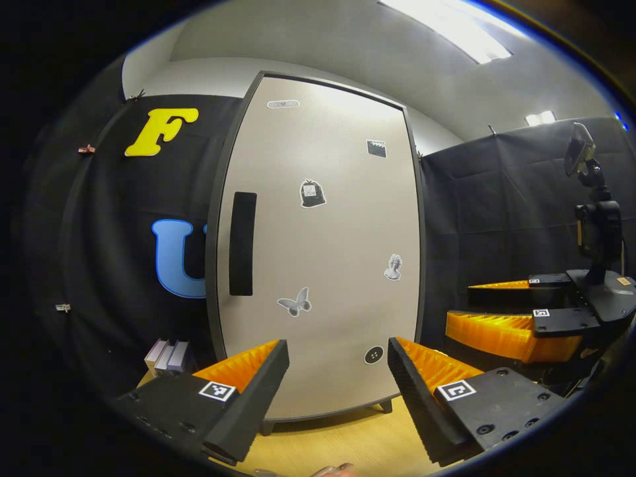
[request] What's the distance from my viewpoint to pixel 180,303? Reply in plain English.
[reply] The camera is separated from pixel 180,303 by 59.1 centimetres.
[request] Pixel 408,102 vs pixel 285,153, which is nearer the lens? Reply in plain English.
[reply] Of pixel 408,102 and pixel 285,153, the one in front from the camera's view is pixel 285,153.
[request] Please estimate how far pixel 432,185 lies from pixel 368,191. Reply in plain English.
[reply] The distance separating pixel 432,185 and pixel 368,191 is roughly 117.0 centimetres.
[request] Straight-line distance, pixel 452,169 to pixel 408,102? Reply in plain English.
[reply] Measured point to point, pixel 452,169 and pixel 408,102 are 123.4 centimetres apart.
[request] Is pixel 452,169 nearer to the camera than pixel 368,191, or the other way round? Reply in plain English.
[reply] Between pixel 452,169 and pixel 368,191, the nearer to the camera turns out to be pixel 368,191.
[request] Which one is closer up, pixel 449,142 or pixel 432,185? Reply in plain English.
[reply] Between pixel 449,142 and pixel 432,185, the one more in the foreground is pixel 432,185.
